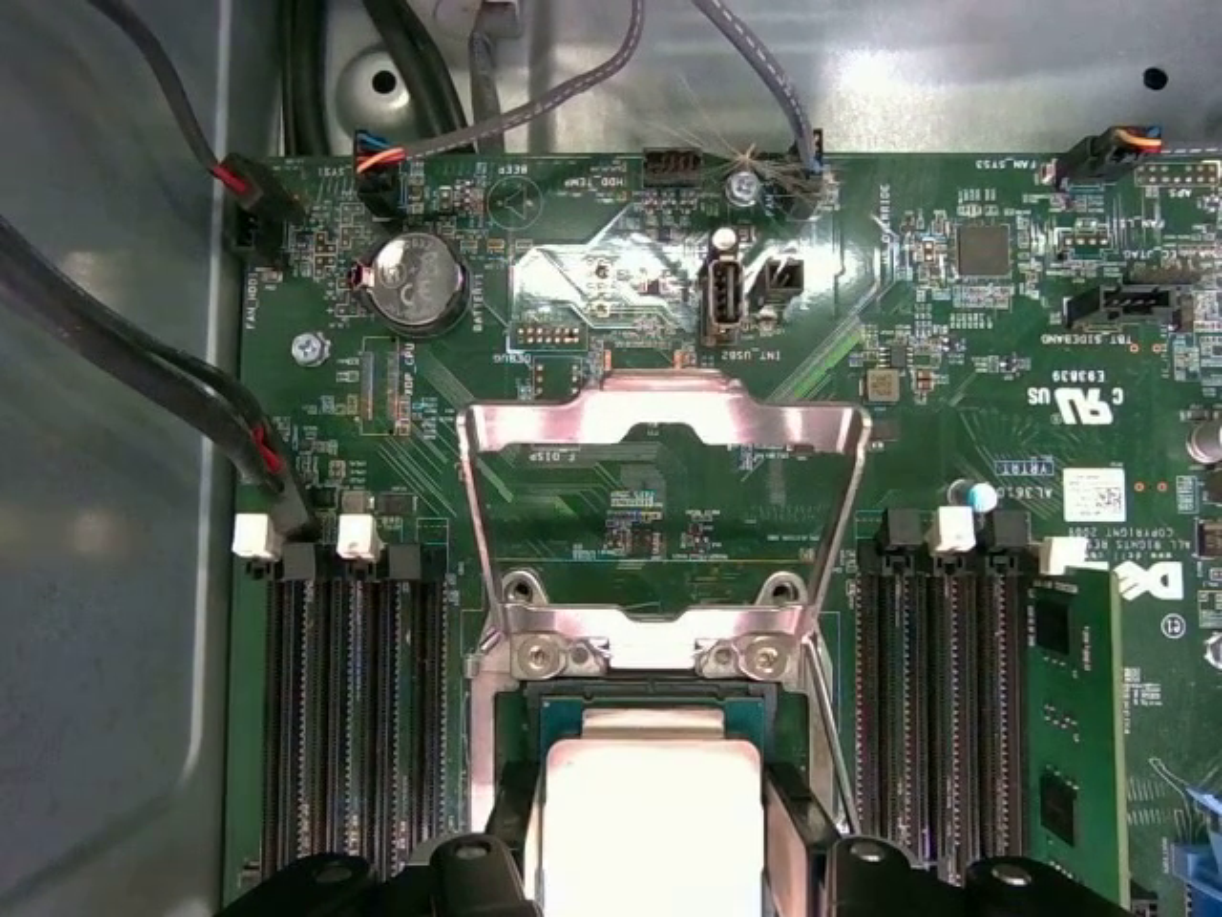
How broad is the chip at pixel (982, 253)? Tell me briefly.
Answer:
Best guess: 11 mm.
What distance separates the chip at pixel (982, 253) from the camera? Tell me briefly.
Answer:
The depth is 163 mm.
